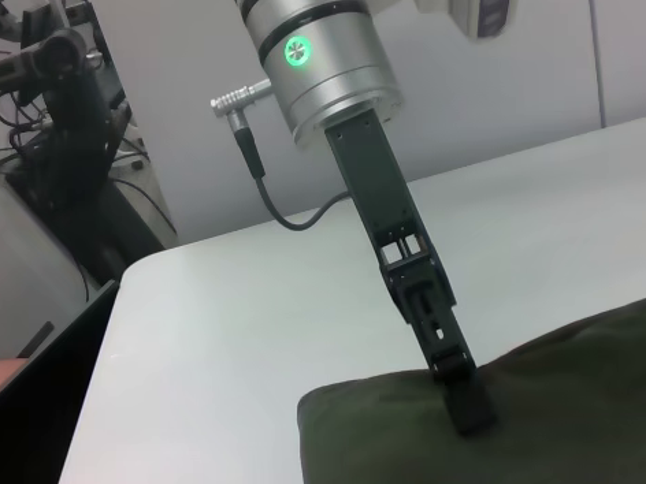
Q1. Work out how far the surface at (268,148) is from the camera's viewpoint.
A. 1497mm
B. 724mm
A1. B. 724mm

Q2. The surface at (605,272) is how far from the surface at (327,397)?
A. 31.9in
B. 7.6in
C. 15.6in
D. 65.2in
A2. B. 7.6in

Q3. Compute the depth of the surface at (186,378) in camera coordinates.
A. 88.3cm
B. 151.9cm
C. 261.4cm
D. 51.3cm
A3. D. 51.3cm

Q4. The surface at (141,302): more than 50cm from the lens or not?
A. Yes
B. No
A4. A. Yes

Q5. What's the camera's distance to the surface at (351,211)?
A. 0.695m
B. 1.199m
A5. A. 0.695m

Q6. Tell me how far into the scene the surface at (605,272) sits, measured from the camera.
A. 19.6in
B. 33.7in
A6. A. 19.6in

